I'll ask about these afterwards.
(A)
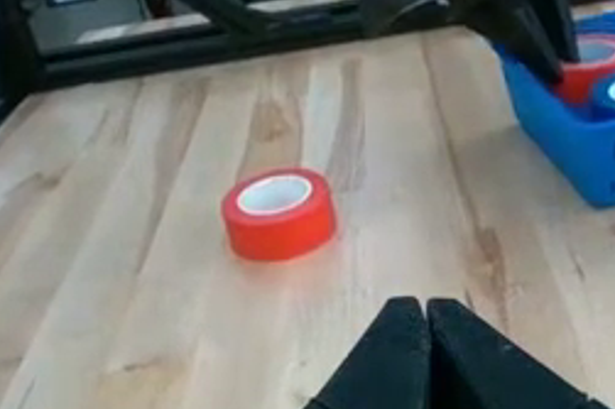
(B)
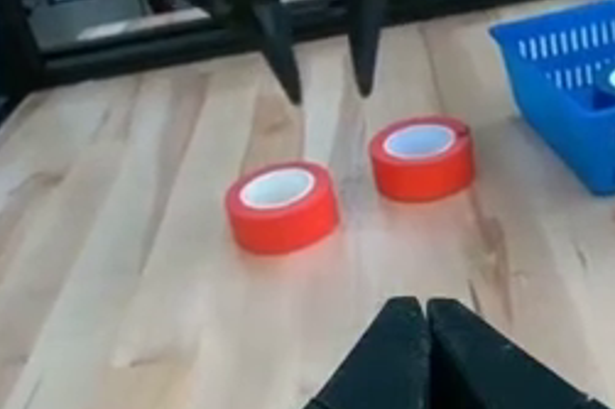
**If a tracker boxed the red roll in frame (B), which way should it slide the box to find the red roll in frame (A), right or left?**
left

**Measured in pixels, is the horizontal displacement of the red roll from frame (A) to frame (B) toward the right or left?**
right

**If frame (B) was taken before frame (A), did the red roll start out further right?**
yes

